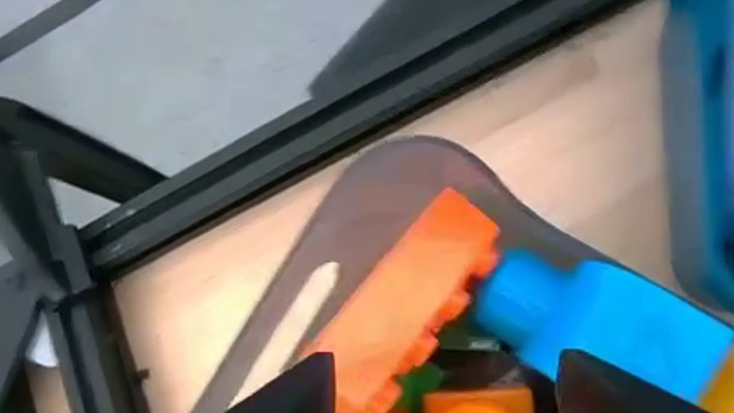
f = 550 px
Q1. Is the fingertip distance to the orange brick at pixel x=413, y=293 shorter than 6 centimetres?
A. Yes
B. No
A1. A

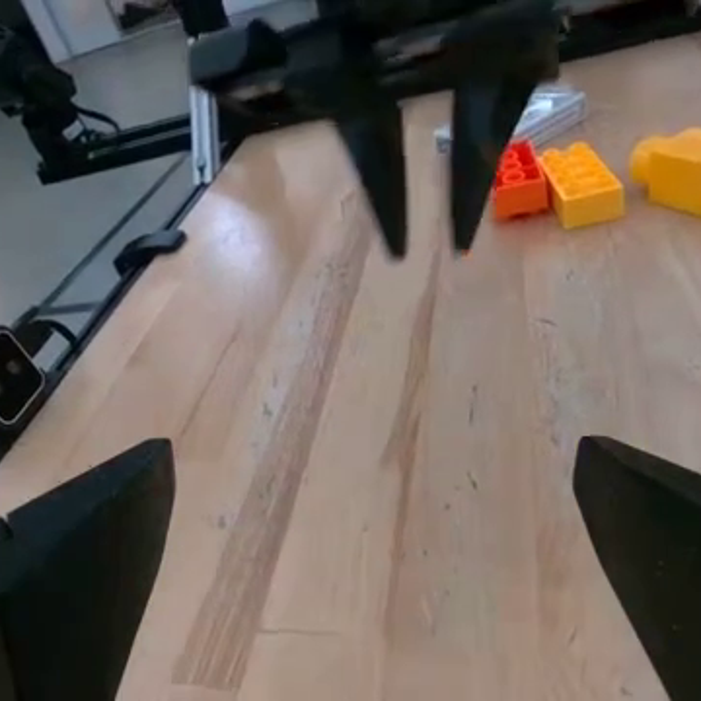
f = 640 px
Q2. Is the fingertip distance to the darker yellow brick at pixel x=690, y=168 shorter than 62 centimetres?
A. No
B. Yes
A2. B

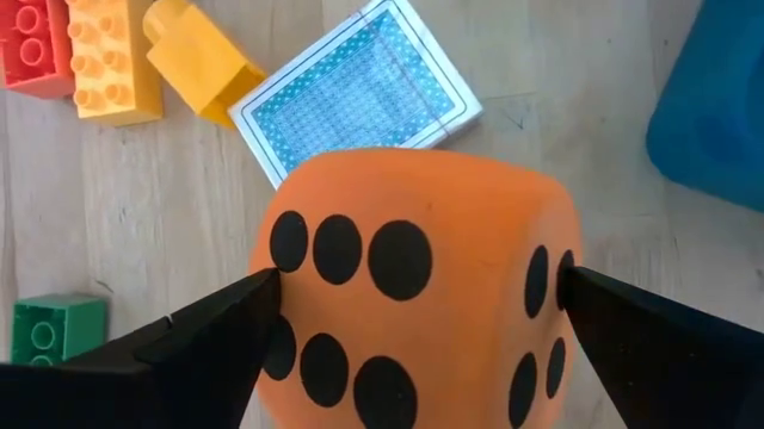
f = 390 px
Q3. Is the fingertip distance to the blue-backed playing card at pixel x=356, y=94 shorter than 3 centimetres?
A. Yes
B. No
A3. B

